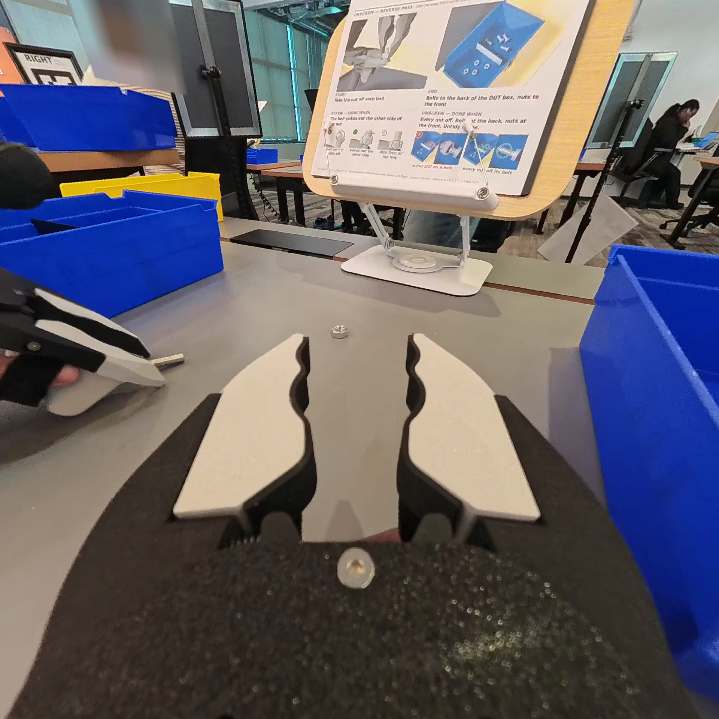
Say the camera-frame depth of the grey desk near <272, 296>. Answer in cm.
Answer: 42.3
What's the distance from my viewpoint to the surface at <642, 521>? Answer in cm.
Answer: 14.2
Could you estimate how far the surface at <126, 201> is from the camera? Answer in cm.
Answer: 51.1
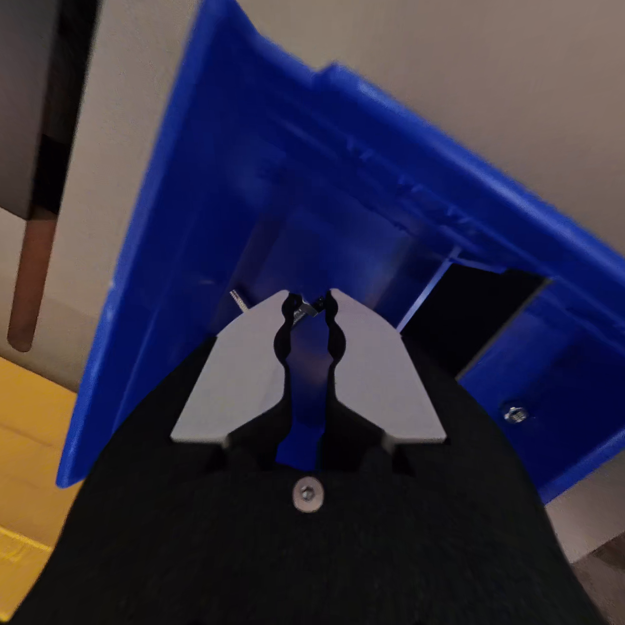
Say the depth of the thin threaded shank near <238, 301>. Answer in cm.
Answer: 19.1
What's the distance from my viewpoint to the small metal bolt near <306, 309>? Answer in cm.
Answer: 13.4
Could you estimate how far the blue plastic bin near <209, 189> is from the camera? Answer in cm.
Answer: 10.9
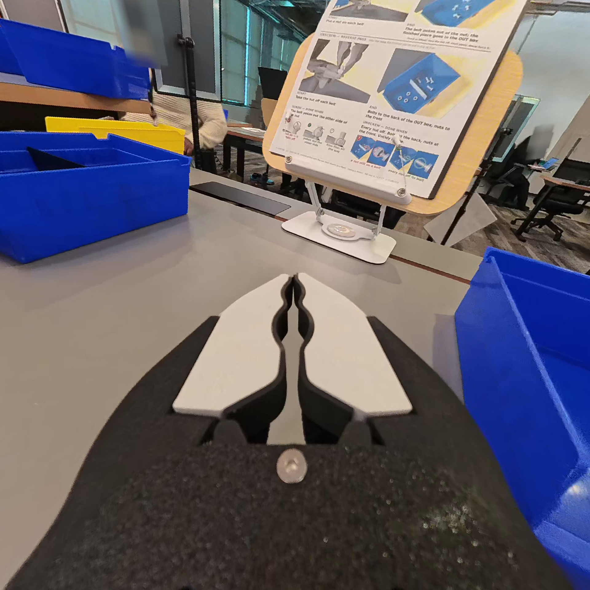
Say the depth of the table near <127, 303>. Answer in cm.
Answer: 27.7
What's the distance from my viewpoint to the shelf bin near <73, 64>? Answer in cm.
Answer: 57.2
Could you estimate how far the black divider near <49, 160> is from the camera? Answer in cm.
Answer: 38.4
